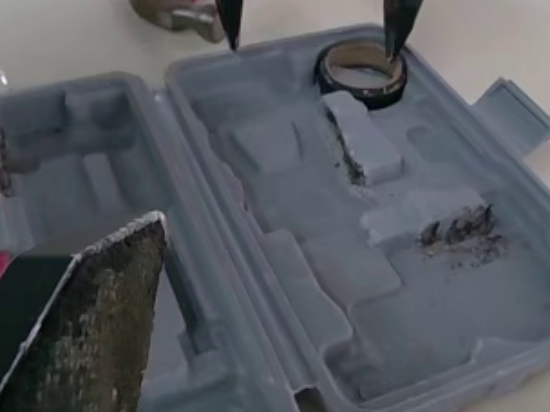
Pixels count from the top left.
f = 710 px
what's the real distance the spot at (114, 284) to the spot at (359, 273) 18.2 cm
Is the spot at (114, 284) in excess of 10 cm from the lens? No
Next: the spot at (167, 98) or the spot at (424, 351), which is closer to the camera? The spot at (424, 351)
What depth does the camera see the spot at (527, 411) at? 22.7 cm
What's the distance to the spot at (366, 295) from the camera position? 25.0 cm
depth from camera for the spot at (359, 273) 25.7 cm
